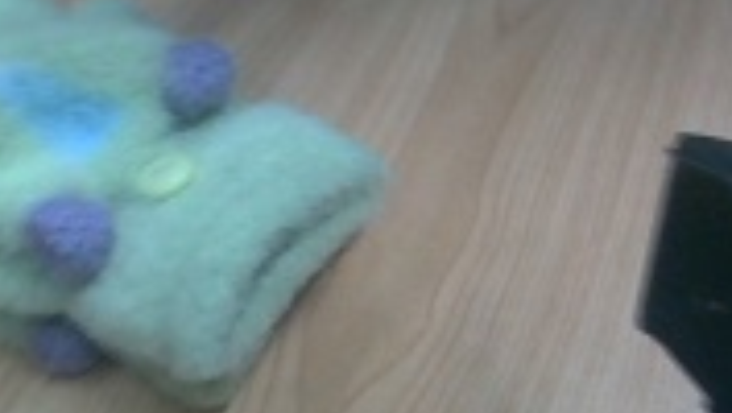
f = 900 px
From the lens, pixel (506, 200) is about 20.8 centimeters away.
From the lens, pixel (345, 146) is about 18.5 centimeters away.
From the lens, pixel (618, 225) is about 20.4 centimeters away.
From the lens, pixel (97, 307) is about 15.7 centimeters away.
From the lens, pixel (630, 365) is about 18.1 centimeters away.
From the lens, pixel (241, 134) is about 17.6 centimeters away.
Relative to the camera, pixel (254, 237) sits at a depth of 16.4 centimeters.
